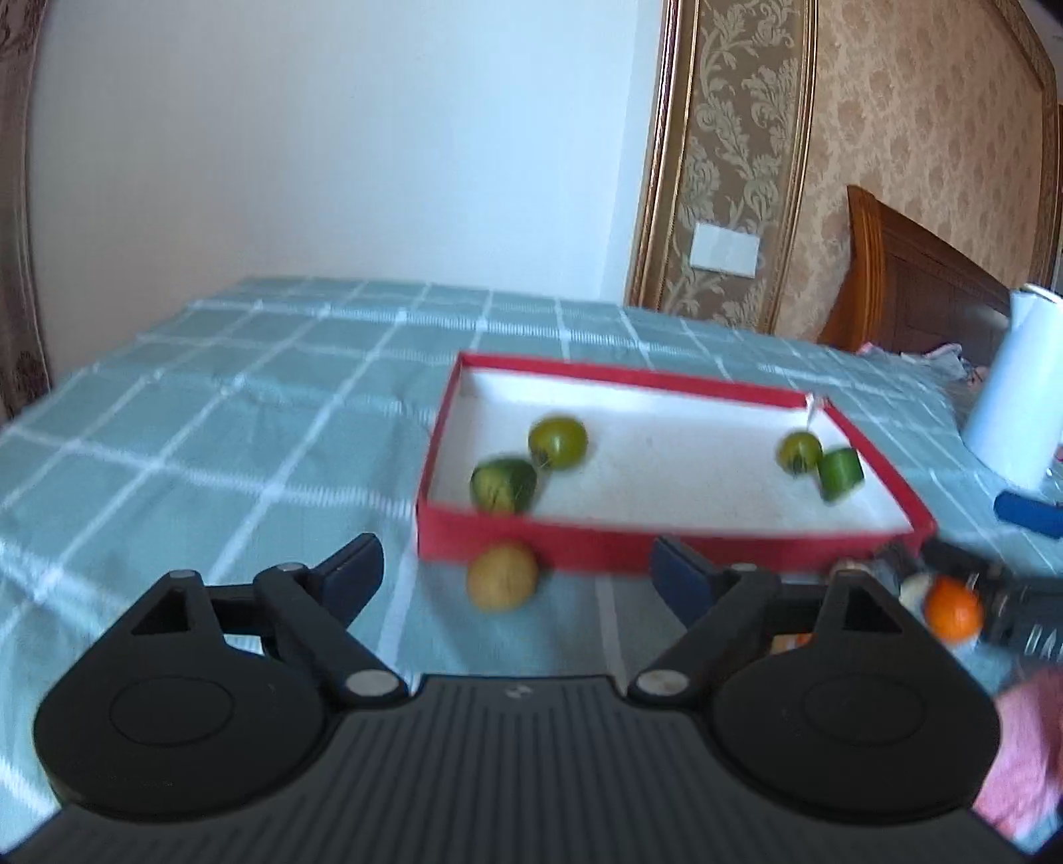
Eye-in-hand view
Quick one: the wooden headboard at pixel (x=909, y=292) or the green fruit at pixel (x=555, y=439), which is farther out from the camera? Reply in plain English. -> Between the green fruit at pixel (x=555, y=439) and the wooden headboard at pixel (x=909, y=292), the more distant from the lens is the wooden headboard.
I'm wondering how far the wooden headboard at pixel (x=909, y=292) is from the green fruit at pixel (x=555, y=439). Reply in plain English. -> Between the green fruit at pixel (x=555, y=439) and the wooden headboard at pixel (x=909, y=292), the distance is 135.2 cm.
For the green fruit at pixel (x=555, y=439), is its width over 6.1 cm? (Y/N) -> N.
